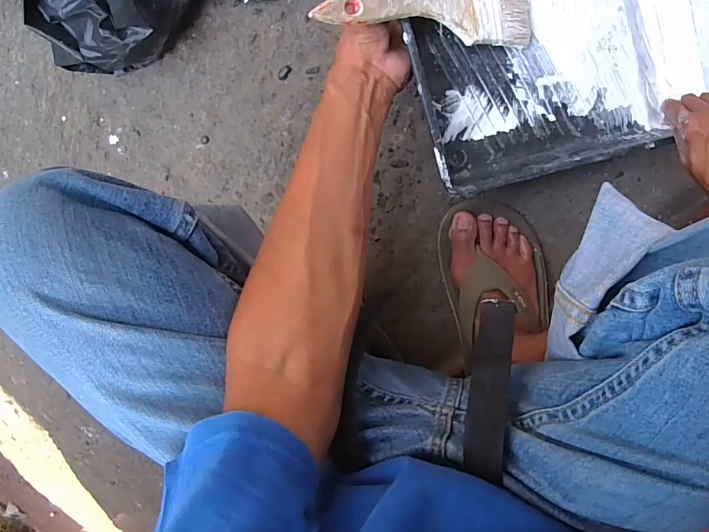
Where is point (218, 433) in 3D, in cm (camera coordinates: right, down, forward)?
(-7.1, 8.1, 21.9)

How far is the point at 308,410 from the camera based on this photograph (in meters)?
0.243

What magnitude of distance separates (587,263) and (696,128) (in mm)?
164

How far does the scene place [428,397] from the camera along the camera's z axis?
0.326 meters

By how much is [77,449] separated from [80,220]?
0.699 m

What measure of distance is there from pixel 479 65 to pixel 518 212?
18.0 centimetres

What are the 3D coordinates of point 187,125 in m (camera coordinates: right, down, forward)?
(-0.198, -0.163, 0.506)

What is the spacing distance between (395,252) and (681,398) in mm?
398

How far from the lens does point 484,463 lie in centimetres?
24.2

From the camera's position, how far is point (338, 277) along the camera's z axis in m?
0.283

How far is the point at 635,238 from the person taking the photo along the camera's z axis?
241 mm

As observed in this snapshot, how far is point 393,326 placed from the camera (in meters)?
0.557

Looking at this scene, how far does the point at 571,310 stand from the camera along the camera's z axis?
25.5cm

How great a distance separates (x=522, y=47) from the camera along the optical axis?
36.5cm

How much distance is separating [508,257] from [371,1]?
0.979ft

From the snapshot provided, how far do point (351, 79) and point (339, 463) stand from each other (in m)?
0.263

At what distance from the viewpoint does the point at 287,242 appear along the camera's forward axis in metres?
0.279

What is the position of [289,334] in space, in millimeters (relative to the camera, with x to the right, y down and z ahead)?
(-37, 37, 258)
